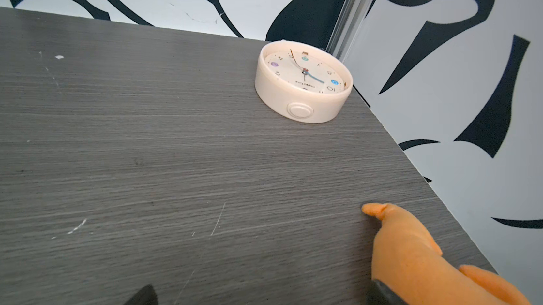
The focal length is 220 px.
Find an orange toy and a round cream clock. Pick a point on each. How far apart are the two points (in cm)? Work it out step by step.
Orange toy: pixel (468, 302), depth ≈ 11.0 cm
Round cream clock: pixel (303, 82), depth ≈ 27.1 cm
Offset in the image plane ≈ 16.9 cm
Depth offset = 27.1 − 11.0 = 16.1 cm
Straight-line distance = √(offset in the image plane² + depth offset²) = √(16.9² + 16.1²) = 23.3 cm
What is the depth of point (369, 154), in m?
0.27
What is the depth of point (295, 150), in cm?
24.3
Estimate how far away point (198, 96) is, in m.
0.27
